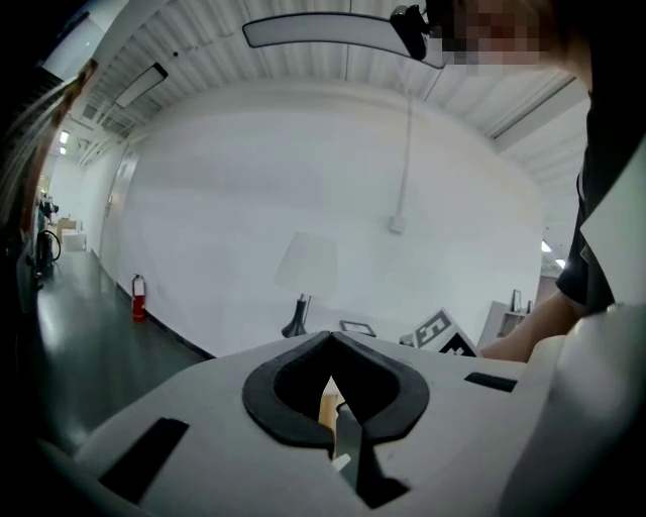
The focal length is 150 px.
I'd like the distance from the camera to the point at (x=266, y=335).
46.5 cm

Range to the point at (x=379, y=275)?
88.0 cm

is the point at (x=345, y=249) behind the point at (x=405, y=368) depth-wise
Return a boolean.
true

the depth at the point at (x=362, y=274)?
88.4 cm

What's the depth of the point at (x=281, y=169) in this frame?
89.9 cm

How far off is the point at (x=237, y=224) from whoever took this picture?
90.8 cm

Not the pixel distance, the real one: how far is the point at (x=405, y=368) from the point at (x=266, y=335)?
52.3 cm

